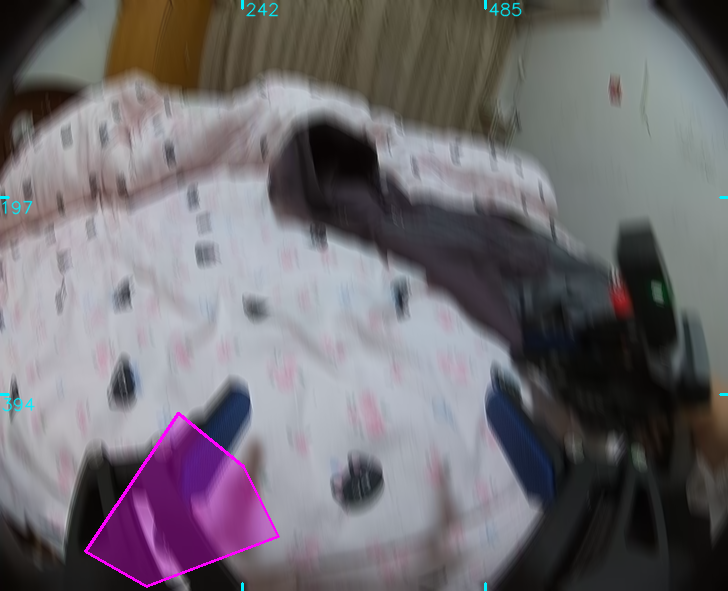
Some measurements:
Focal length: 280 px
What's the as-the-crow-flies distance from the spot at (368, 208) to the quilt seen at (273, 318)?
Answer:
around 25.1 centimeters
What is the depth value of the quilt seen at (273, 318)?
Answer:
around 20.3 centimeters
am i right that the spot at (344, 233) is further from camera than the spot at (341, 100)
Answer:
no
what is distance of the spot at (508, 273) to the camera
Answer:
around 27.6 centimeters
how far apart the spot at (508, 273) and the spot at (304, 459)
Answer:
around 26.7 centimeters
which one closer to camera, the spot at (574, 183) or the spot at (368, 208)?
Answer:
the spot at (368, 208)
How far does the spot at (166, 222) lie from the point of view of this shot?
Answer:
around 33.7 centimeters
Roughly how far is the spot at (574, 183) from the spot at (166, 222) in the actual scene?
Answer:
around 189.2 centimeters
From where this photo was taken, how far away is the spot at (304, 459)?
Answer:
around 13.5 centimeters
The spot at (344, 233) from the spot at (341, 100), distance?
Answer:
around 37.6 centimeters
